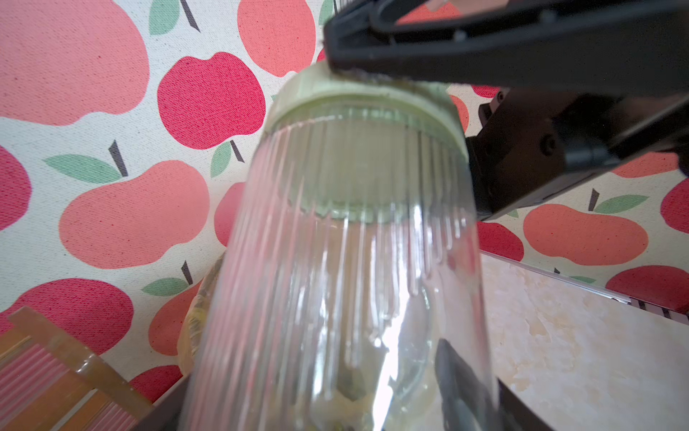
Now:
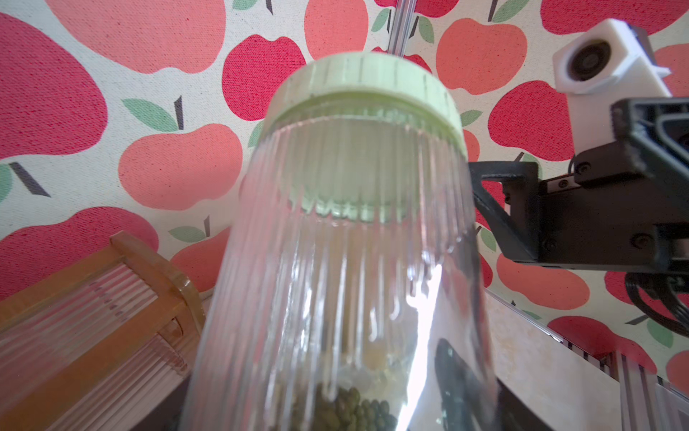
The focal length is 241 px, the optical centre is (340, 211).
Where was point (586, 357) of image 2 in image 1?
[667, 314]
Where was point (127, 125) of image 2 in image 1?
[58, 185]
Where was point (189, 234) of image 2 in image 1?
[167, 287]
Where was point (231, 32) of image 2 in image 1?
[156, 60]
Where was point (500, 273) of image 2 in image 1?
[531, 241]
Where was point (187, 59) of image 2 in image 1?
[111, 99]
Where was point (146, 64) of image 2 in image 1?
[63, 115]
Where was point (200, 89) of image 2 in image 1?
[136, 128]
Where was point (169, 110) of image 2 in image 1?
[104, 158]
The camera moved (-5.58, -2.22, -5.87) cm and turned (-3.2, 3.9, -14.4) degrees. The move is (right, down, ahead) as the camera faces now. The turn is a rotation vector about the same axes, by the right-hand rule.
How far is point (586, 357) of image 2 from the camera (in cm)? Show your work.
Match in image 1: (667, 314)
Lens distortion: small, but non-square pixels can throw off triangulation
Depth ≈ 56.6 cm
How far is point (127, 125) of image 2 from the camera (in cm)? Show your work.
Match in image 1: (58, 185)
Lens distortion: small
With the camera's turn undone = (58, 185) rotated by (3.2, -3.9, 14.4) degrees = (30, 89)
Parallax in x = 30 − 127 = -97 px
Pixels from centre = 30 − 340 = -310 px
Depth = (focal length × move right − pixels from centre × move ahead) ÷ parallax = (241 × (-5.58) − (-310) × (-5.87)) ÷ (-97) = (-1344.78 − 1819.7) ÷ (-97) = -3164.48 ÷ (-97) = 32.6 cm
